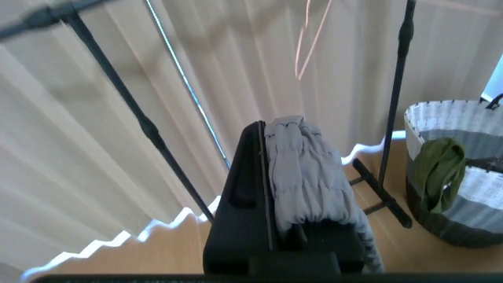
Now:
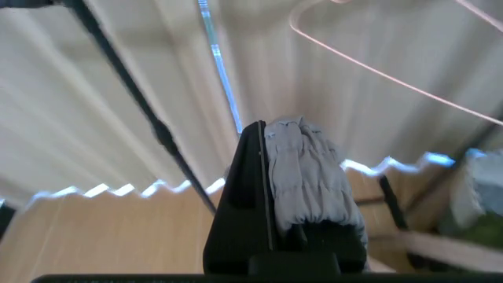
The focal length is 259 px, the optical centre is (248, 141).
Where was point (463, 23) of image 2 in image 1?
[358, 13]
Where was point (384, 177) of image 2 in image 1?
[357, 160]
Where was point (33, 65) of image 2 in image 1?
[27, 116]
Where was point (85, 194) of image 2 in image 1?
[79, 256]
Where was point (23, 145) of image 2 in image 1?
[15, 207]
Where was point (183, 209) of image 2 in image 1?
[182, 242]
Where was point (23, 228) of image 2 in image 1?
out of view
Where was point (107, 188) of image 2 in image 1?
[102, 242]
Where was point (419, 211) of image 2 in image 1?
[395, 181]
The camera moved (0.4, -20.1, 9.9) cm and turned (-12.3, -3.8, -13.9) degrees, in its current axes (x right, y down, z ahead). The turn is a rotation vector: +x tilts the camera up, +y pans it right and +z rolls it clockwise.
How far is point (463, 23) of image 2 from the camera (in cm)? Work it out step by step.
Match in image 1: (358, 13)
Lens distortion: small
Without the rotation = (358, 13) rotated by (12.3, 3.8, 13.9) degrees = (436, -32)
Parallax in y = -32 - 23 = -55 px
Pixels from centre = -32 - 141 = -173 px
Depth = (focal length * move down - pixels from centre * move ahead) / parallax = (259 * (-20.1) - (-173) * 9.9) / (-55) = (-5205.9 - (-1712.7)) / (-55) = -3493.2 / (-55) = 63.5 cm
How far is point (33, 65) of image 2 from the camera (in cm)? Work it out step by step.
Match in image 1: (27, 116)
Lens distortion: small
Without the rotation = (27, 116) rotated by (12.3, 3.8, 13.9) degrees = (61, 9)
Parallax in y = 9 - 65 = -56 px
Pixels from centre = 9 - 141 = -132 px
Depth = (focal length * move down - pixels from centre * move ahead) / parallax = (259 * (-20.1) - (-132) * 9.9) / (-56) = (-5205.9 - (-1306.8)) / (-56) = -3899.1 / (-56) = 69.6 cm
